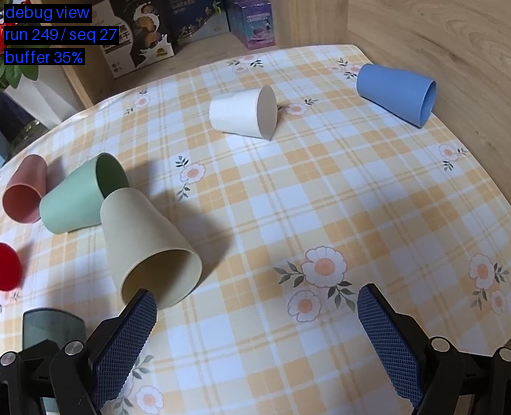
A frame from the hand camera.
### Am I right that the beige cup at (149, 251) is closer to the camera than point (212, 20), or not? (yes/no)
yes

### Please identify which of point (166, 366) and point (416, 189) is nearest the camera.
point (166, 366)

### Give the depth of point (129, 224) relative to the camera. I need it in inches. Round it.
8 inches

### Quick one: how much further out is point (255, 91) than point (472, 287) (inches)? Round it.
4 inches

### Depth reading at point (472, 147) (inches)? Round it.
11 inches

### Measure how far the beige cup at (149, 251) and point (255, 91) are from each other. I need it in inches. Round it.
8 inches

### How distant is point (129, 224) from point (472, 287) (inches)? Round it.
12 inches

